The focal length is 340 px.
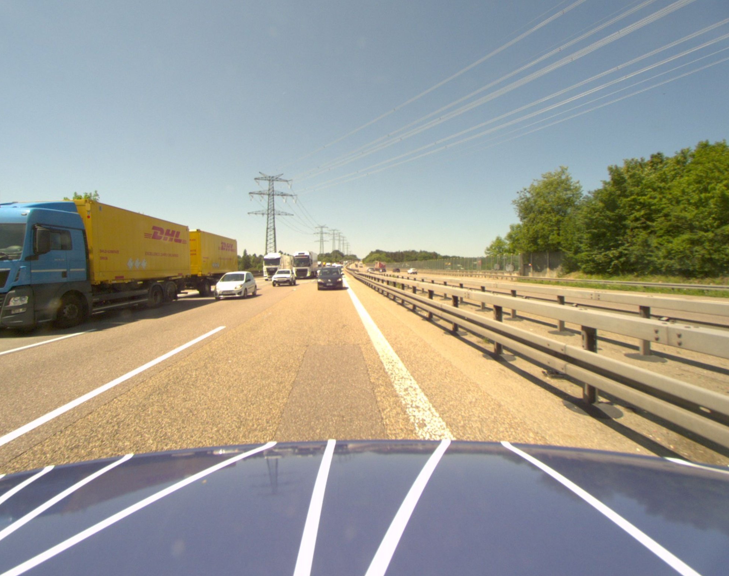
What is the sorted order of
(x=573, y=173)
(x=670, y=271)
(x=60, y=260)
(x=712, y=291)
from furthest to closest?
(x=573, y=173), (x=670, y=271), (x=712, y=291), (x=60, y=260)

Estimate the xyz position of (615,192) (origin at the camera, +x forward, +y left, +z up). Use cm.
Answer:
(3372, -2302, 895)

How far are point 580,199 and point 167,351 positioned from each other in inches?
1922

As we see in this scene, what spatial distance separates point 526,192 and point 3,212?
50391 mm

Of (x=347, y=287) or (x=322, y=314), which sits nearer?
(x=322, y=314)

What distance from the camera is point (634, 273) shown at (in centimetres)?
3453

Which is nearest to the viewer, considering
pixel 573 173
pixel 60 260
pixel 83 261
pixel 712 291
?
pixel 60 260

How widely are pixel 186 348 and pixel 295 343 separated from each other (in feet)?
7.75

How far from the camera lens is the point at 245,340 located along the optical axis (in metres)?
7.82

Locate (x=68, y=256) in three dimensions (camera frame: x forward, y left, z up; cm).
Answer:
(902, 873, 91)

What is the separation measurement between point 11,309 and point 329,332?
26.4 feet

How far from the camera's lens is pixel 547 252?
147 feet

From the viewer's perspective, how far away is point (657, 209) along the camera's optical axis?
105ft

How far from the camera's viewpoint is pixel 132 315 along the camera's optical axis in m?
12.4

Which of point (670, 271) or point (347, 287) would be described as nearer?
point (347, 287)

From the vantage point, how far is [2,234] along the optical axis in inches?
304

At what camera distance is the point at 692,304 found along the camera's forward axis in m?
18.7

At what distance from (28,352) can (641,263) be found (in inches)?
1647

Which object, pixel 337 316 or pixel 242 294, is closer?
pixel 337 316

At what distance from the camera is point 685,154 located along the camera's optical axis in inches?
1311

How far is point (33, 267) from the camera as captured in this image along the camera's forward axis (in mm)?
7883

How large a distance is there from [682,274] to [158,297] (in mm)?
38350

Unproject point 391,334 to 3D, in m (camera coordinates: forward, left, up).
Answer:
(8.37, -0.58, -1.12)
